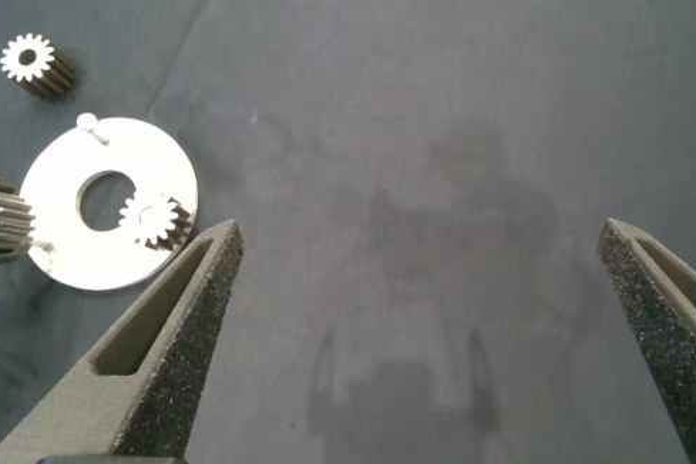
Q: open gripper how much for the silver planetary gear seen at (154, 219)? Reply in plain English.
A: Maybe 4.4cm.
Q: Please tell me the depth of the silver planetary gear seen at (154, 219) as seen from the camera. Reply in plain English.
A: Somewhere near 32.0cm.
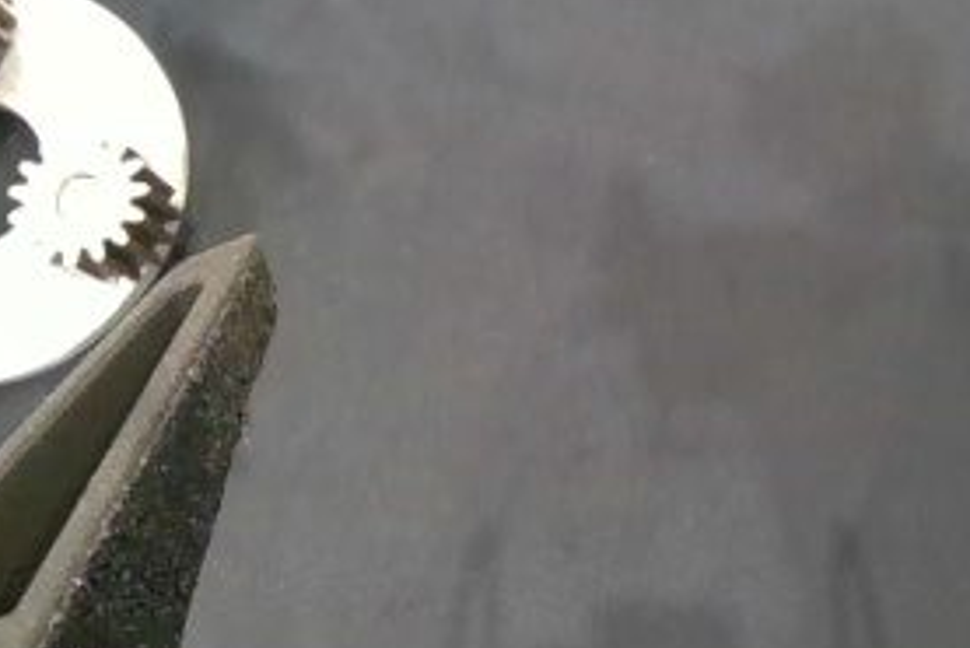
Q: open gripper how much for the planetary gear seen at (96, 204)? Reply in plain English.
A: Maybe 4.6cm.
Q: Please tell me the depth of the planetary gear seen at (96, 204) as seen from the camera. Reply in plain English.
A: Somewhere near 32.8cm.
